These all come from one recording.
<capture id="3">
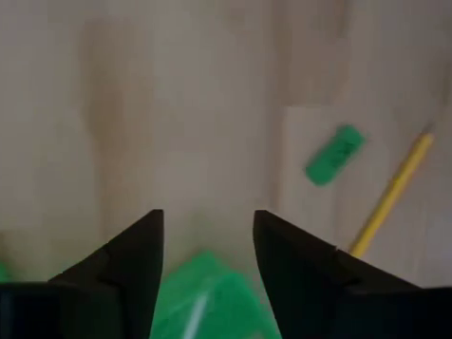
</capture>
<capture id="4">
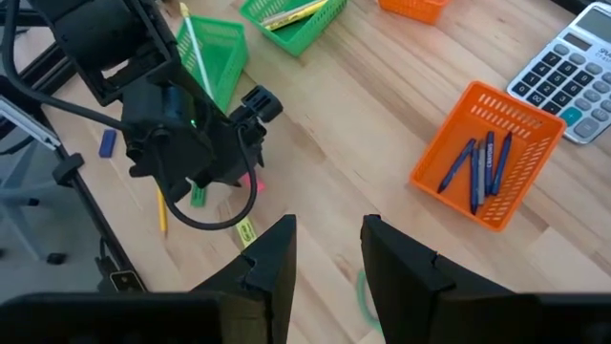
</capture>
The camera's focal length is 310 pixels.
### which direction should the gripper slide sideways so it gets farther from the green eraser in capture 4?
Right.

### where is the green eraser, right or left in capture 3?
Right.

